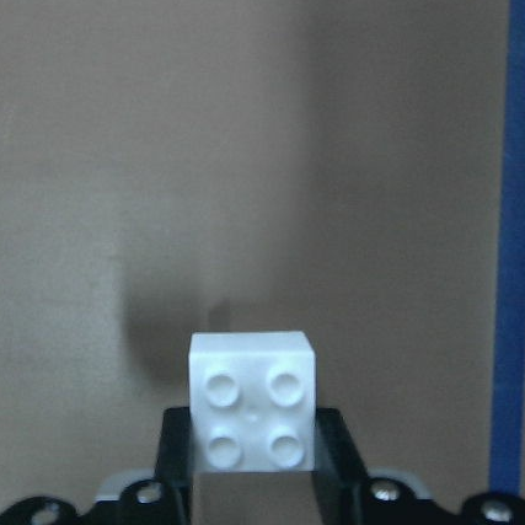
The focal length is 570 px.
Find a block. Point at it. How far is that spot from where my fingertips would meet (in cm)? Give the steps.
Where the fingertips would meet: at (257, 436), depth ≈ 16.0 cm
Block: at (252, 380), depth ≈ 13.9 cm
Forward = object depth - fingertip depth = 13.9 - 16.0 = -2.1 cm
Right of the fingertips ≈ -0.3 cm
Down from the fingertips ≈ -2.1 cm
Total distance = √(forward² + right² + down²) = √((-2.1)² + (-0.3)² + (-2.1)²) = 3.0 cm
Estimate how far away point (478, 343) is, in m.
0.177
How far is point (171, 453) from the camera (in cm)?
12.5
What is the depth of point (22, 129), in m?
0.174
